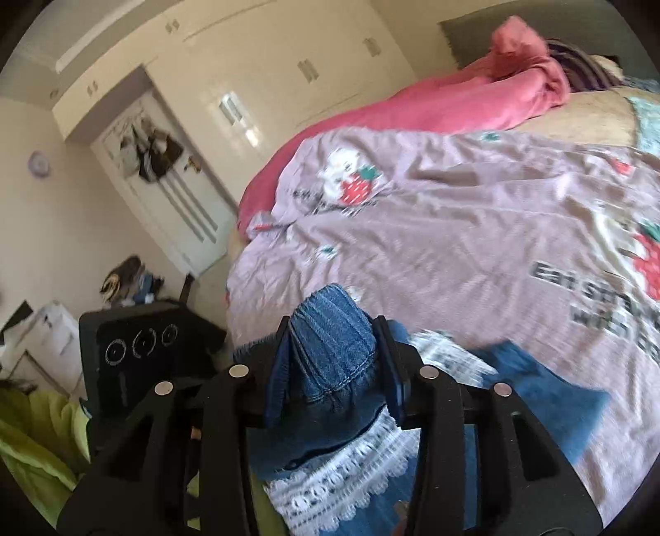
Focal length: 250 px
Please tell me the depth of the spot at (517, 153) as seen from the camera.

Roughly 34.4 cm

Which is closer to the camera if you compare the spot at (137, 353) and the spot at (247, 109)?

The spot at (137, 353)

The spot at (153, 333) is it farther from camera than the spot at (126, 263)? Write 1 for yes and 0 for no.

0

Compute the depth of the spot at (462, 117) in camera coordinates.

Roughly 50.7 cm

